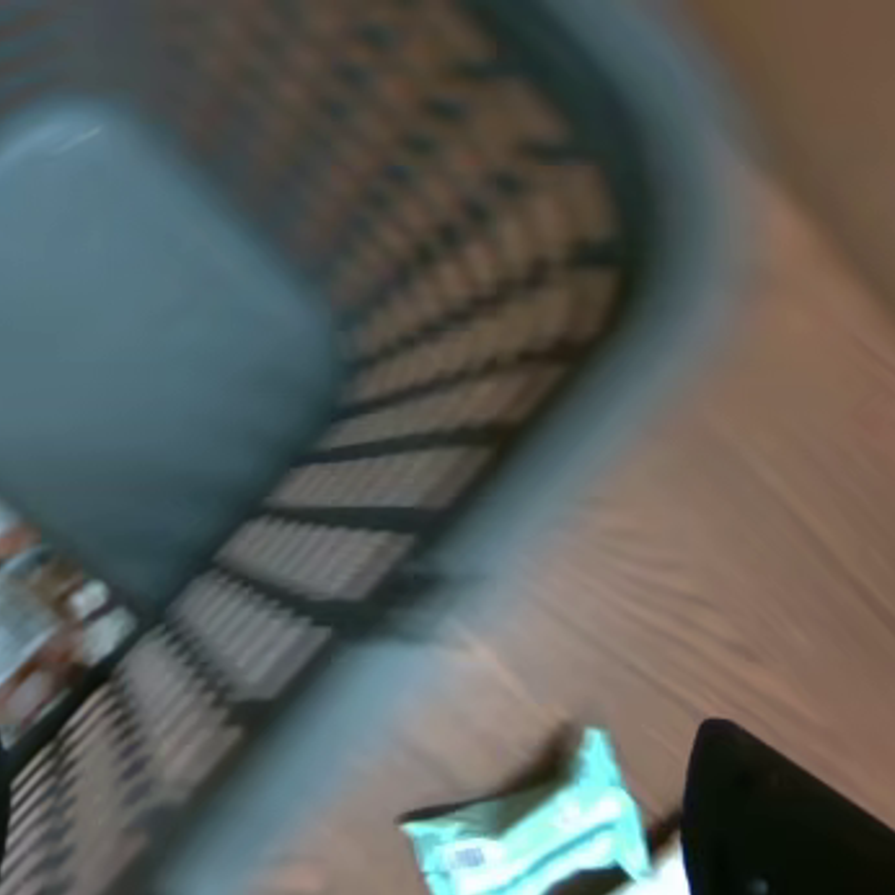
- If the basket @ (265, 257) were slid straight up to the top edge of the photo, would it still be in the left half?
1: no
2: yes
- 2
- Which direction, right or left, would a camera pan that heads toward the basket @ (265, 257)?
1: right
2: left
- 2
